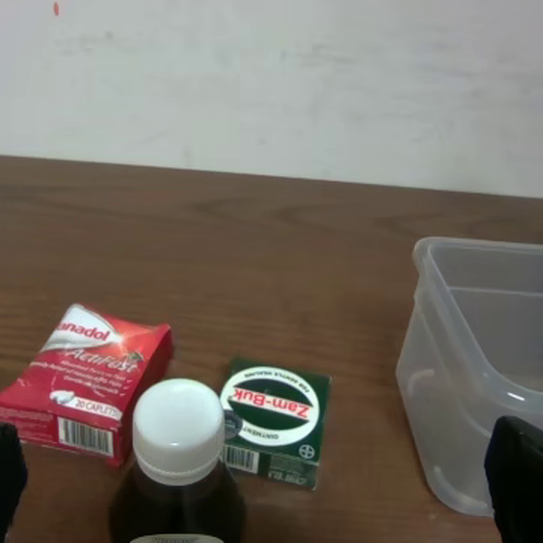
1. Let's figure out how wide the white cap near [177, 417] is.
Approximately 2.9 cm.
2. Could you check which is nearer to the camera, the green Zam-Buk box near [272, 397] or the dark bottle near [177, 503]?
The dark bottle.
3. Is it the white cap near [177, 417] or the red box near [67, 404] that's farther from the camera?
The red box.
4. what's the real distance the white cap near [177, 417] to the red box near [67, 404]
Approximately 12.0 cm.
